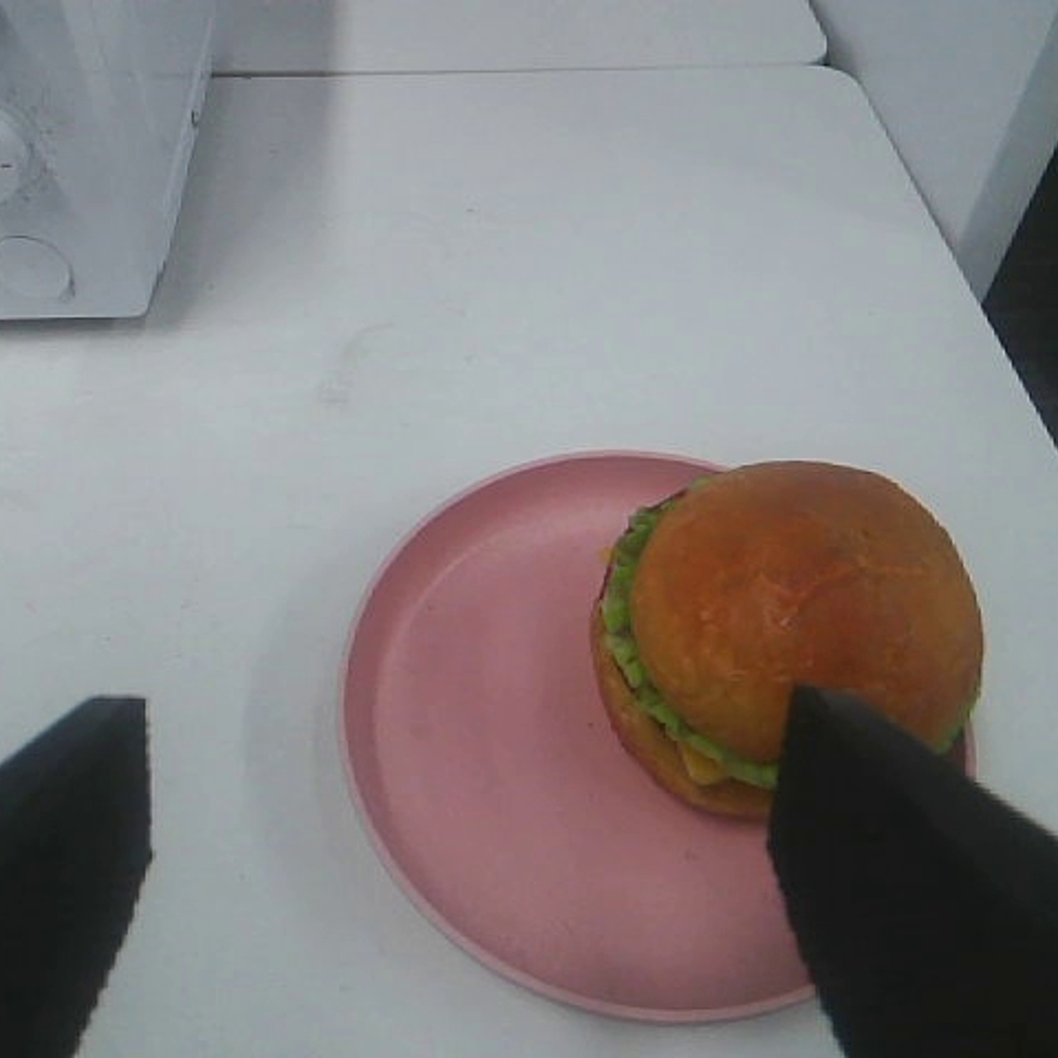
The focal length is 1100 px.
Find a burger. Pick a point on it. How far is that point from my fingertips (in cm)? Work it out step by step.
Where the fingertips would meet: at (464, 772), depth: about 12.0 cm
Burger: at (783, 598), depth: about 31.1 cm
Forward = object depth - fingertip depth = 31.1 - 12.0 = 19.1 cm
Right of the fingertips: about 9.0 cm
Down from the fingertips: about 0.0 cm
Straight-line distance = sqrt(forward^2 + right^2 + down^2) = sqrt(19.1^2 + 9.0^2 + 0.0^2) = 21.1 cm
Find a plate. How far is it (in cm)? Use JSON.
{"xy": [486, 772], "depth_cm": 37.6}
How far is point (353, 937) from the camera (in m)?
0.346
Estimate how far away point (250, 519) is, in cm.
45.5
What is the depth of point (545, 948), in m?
0.338
